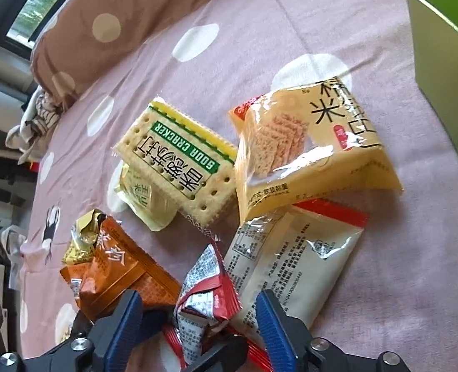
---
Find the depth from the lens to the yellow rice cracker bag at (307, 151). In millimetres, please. Approx. 123 millimetres.
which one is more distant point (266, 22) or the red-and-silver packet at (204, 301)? Point (266, 22).
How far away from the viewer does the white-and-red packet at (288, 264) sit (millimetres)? Approx. 126 millimetres.
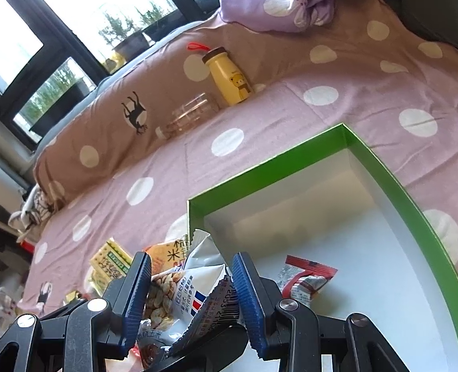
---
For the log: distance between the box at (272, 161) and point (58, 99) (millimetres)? Approx. 1408 millimetres.
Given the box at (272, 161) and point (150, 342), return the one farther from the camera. The box at (272, 161).
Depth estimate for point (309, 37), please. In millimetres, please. Approx. 495 millimetres.
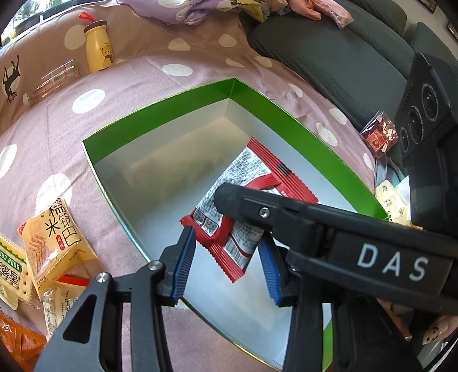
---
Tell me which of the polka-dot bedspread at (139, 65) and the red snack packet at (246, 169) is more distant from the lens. The polka-dot bedspread.
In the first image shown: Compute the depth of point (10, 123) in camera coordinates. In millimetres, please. Approx. 807 millimetres.
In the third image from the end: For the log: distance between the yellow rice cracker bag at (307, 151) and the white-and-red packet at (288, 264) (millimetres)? Approx. 58 millimetres.
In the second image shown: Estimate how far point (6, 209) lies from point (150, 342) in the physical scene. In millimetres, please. Approx. 1405 millimetres.
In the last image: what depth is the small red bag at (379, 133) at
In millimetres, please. Approx. 394 millimetres.
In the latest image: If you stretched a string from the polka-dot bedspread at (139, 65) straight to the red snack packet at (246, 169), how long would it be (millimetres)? Approx. 386 millimetres.
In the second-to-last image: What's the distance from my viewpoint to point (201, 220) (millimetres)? Approx. 285 millimetres.
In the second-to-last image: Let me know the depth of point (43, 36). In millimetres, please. Approx. 796 millimetres.
